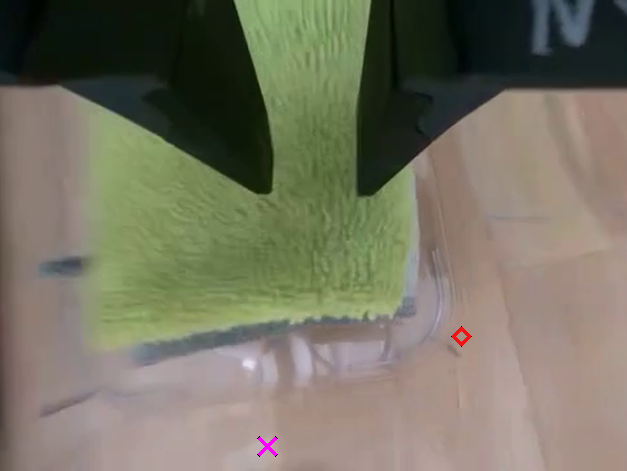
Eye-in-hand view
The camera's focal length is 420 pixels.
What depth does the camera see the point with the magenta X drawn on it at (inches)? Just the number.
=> 6.1
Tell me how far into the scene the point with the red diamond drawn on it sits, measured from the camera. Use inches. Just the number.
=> 6.0
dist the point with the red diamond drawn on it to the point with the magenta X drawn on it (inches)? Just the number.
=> 3.2
